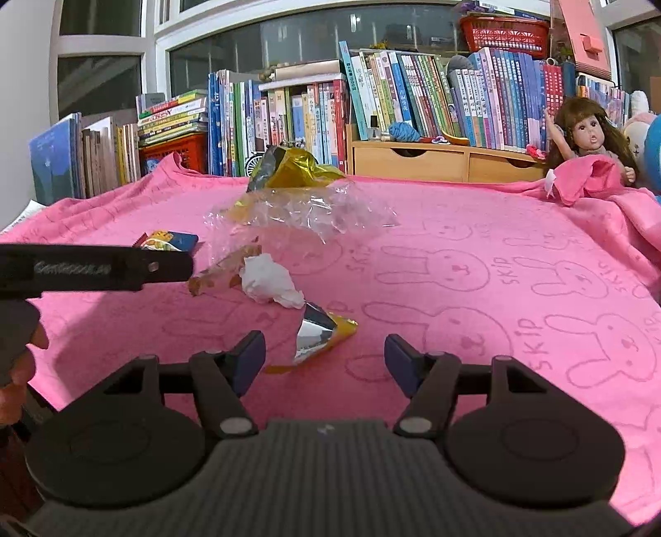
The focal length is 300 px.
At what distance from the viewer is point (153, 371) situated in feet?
0.239

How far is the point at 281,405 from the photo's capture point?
14.2 centimetres

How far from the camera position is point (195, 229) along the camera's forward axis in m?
0.391

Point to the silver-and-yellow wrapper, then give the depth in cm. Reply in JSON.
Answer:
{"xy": [320, 330], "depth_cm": 16.8}

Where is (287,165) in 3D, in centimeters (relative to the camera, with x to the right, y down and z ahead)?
(-3.9, -9.8, 29.5)

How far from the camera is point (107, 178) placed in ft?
2.026

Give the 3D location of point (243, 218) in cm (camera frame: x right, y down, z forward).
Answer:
(-7.8, -4.3, 28.3)

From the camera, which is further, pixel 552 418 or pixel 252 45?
pixel 252 45

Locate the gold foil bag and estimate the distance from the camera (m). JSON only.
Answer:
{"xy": [288, 169], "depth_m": 0.298}

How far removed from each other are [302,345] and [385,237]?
0.645 ft

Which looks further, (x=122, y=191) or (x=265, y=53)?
(x=265, y=53)

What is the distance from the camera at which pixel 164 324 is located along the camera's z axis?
0.206 m

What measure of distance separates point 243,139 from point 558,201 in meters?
0.690

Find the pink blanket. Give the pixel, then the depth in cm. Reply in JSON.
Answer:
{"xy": [474, 256], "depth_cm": 28.0}

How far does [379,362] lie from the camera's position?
0.167 meters

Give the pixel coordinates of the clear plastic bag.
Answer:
(305, 210)

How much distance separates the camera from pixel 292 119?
2.200 feet

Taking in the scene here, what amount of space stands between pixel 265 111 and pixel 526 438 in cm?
75.3

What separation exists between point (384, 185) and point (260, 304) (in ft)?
1.364

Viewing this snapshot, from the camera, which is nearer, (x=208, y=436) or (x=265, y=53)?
(x=208, y=436)

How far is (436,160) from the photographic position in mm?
580
